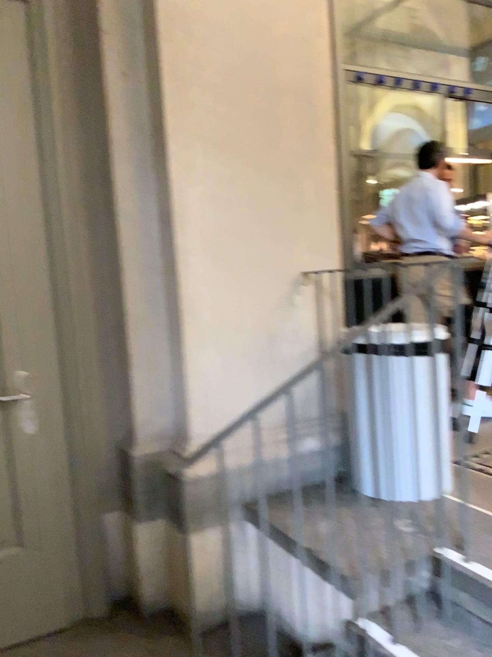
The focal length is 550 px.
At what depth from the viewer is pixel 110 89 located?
94.4 inches

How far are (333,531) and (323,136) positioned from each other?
179 centimetres

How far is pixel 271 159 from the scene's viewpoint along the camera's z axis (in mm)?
2547

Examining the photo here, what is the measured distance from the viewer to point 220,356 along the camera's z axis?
2.47 meters

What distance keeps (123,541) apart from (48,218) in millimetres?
1466

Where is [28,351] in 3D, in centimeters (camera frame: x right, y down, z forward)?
(-91, 10, 228)

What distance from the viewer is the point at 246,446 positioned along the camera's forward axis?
8.20ft

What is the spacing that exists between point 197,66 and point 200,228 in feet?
2.24

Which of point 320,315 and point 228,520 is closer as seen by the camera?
point 228,520

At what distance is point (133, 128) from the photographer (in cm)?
239

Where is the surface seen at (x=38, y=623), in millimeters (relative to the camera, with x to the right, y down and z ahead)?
(-887, 1262, 2338)

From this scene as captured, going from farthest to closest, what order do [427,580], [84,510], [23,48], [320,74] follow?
[320,74] → [84,510] → [23,48] → [427,580]

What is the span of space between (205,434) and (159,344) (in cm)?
45

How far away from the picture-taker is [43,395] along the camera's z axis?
92.0 inches

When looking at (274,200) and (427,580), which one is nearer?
(427,580)

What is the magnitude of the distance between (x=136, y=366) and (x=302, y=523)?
986mm

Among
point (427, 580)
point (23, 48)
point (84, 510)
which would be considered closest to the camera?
point (427, 580)

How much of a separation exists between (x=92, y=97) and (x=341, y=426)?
1.89 m

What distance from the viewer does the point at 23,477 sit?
2301 mm

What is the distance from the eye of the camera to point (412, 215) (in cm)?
355

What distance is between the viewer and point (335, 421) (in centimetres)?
263

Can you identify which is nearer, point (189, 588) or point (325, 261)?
point (189, 588)

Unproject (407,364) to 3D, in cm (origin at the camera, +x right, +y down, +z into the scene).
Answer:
(67, 16, 229)
